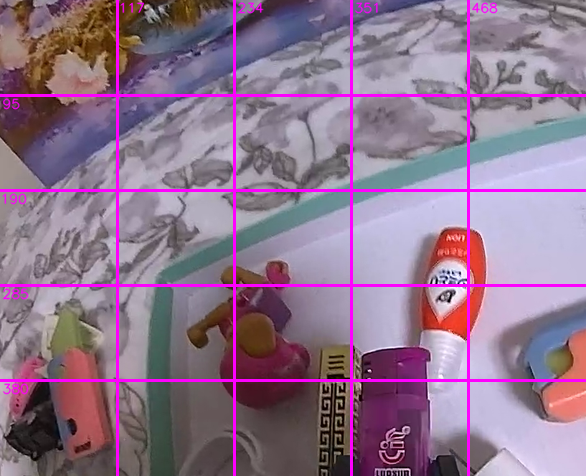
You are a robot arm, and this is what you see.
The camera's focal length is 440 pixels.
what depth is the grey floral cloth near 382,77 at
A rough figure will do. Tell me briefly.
13 inches.
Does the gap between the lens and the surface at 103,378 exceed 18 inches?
nope
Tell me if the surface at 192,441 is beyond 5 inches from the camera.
yep
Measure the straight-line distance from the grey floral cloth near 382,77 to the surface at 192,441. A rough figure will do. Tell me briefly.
Close to 11 inches.
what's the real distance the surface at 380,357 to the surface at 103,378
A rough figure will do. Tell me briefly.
9 inches or so.
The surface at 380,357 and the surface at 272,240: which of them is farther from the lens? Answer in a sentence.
My answer is the surface at 272,240.
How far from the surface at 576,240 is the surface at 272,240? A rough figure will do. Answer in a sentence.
That's roughly 6 inches.
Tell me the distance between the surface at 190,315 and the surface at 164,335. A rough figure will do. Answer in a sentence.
It's about 1 inch.
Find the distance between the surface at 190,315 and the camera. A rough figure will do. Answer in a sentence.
The camera is 11 inches from the surface at 190,315.
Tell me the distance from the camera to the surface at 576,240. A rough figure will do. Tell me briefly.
About 7 inches from the camera.
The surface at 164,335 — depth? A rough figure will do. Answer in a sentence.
I'd say 10 inches.
